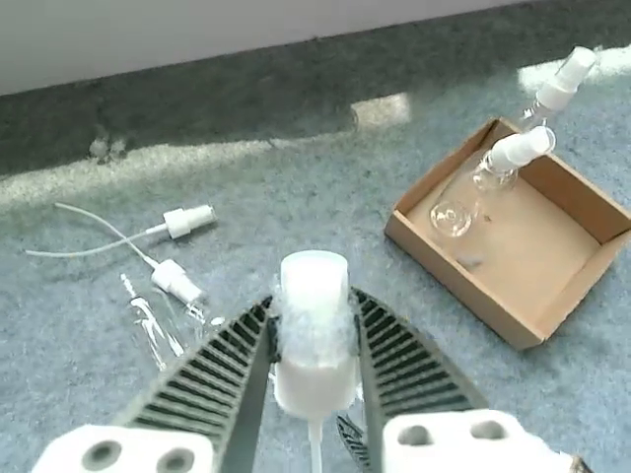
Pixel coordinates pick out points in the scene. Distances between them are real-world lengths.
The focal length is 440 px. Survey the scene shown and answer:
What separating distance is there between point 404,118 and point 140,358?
1.096 ft

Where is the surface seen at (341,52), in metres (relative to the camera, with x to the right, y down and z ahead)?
(0.028, -0.201, 0.489)

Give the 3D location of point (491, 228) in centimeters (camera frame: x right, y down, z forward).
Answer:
(16.2, -0.7, 41.2)

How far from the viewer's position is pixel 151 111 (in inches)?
17.56

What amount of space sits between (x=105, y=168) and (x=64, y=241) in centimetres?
7.7

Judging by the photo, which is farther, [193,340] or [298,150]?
[298,150]

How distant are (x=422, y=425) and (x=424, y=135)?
1.349 ft

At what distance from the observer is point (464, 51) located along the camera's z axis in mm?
500

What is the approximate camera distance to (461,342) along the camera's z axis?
0.370 m

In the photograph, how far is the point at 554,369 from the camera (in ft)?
1.198

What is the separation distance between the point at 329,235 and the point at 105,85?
0.279 m

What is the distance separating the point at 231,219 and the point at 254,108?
12.6 centimetres

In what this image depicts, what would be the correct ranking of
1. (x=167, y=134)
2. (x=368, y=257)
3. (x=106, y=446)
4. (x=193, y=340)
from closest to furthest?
(x=106, y=446)
(x=193, y=340)
(x=368, y=257)
(x=167, y=134)

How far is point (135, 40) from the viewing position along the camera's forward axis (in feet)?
1.400

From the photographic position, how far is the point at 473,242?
1.330 ft

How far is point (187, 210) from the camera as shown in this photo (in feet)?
1.276

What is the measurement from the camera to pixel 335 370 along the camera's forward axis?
112 millimetres

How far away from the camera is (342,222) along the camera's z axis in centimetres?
40.8

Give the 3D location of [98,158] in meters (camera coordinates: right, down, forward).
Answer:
(-0.206, -0.073, 0.422)

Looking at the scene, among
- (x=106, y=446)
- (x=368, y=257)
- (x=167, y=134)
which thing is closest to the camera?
(x=106, y=446)

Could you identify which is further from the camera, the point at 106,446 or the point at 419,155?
the point at 419,155

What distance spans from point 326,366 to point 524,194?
38.0cm

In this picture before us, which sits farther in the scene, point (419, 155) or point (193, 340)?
point (419, 155)
